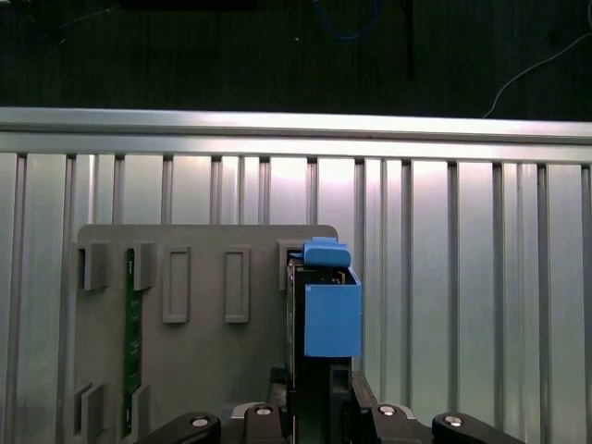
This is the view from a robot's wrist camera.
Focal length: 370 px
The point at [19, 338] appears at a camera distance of 29 centimeters.
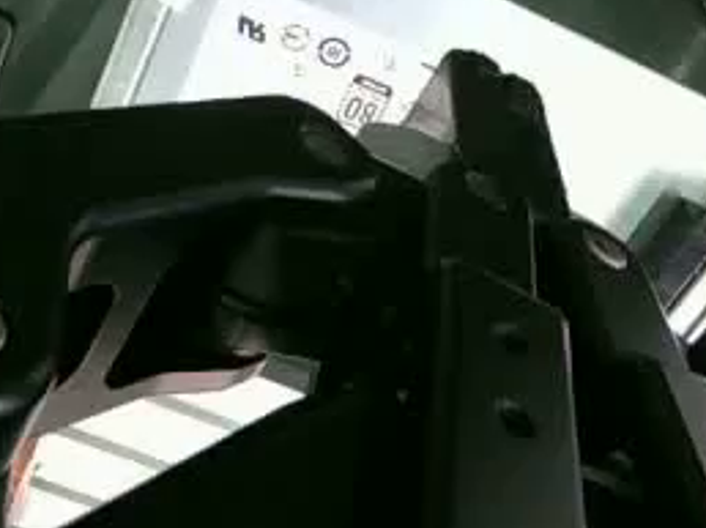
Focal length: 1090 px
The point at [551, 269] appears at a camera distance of 12 centimeters.
